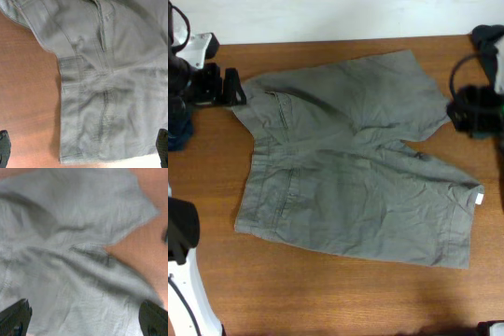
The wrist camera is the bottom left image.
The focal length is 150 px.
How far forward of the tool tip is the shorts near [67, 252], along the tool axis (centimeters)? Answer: About 31.0 centimeters.
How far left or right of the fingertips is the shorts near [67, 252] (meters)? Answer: 0.050 meters left.
